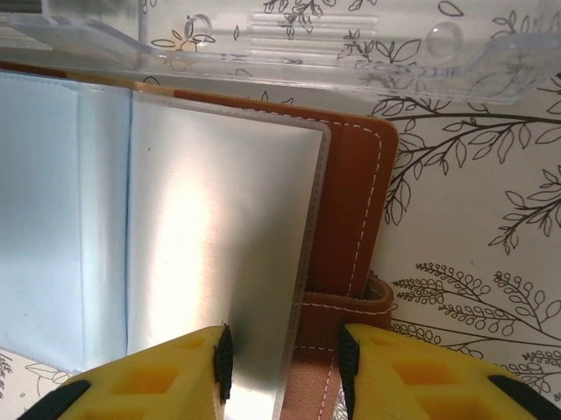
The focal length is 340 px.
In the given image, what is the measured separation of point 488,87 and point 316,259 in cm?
5.6

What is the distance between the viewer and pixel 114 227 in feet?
0.32

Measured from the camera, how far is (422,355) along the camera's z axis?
2.77 inches

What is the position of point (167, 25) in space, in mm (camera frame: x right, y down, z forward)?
(-32, -51, 95)

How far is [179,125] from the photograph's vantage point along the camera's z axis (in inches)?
3.36

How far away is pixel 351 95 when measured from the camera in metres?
0.09

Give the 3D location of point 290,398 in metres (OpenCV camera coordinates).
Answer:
(0.002, 0.055, 0.099)

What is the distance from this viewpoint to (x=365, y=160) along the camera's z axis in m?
0.08

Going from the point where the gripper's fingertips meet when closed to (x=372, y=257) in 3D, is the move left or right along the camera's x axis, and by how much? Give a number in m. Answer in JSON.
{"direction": "right", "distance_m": 0.023}

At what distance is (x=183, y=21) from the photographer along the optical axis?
0.305 feet

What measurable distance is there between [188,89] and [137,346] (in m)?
0.08

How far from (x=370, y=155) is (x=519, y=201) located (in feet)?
0.12

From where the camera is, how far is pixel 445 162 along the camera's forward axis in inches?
3.22

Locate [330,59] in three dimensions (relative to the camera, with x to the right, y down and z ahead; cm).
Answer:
(1.2, -3.7, 8.4)

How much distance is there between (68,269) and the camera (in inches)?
4.12

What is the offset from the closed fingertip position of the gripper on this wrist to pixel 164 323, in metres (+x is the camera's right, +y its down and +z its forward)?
(-0.037, -0.002, 0.009)

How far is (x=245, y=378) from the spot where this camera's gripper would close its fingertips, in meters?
0.02

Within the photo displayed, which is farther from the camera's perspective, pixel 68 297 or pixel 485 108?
pixel 68 297

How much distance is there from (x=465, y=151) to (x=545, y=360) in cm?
5.7

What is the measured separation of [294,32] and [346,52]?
0.046 feet

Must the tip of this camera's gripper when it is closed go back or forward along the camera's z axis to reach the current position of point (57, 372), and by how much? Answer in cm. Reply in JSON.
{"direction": "forward", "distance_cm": 5.3}

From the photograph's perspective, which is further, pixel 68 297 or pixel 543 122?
pixel 68 297

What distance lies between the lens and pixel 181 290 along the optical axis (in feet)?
0.32
